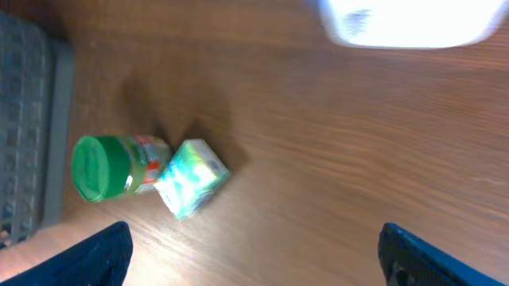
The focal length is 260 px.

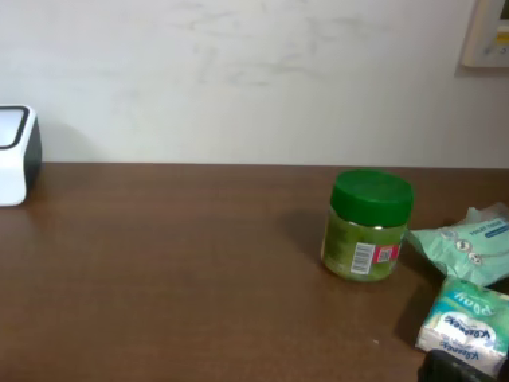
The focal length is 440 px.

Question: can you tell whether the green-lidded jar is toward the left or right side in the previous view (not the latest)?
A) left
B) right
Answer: A

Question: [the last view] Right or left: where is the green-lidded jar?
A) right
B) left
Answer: A

